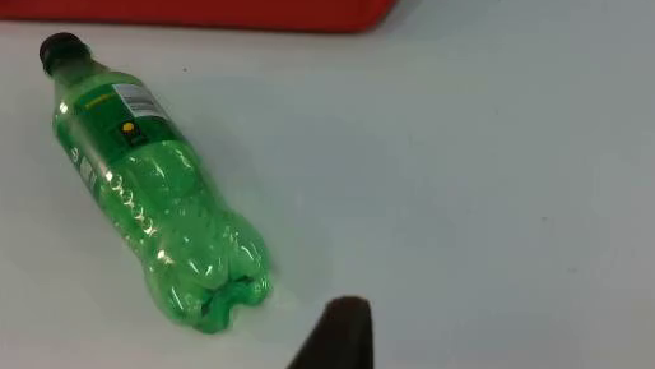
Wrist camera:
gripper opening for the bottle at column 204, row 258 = 6 cm
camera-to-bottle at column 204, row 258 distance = 40 cm
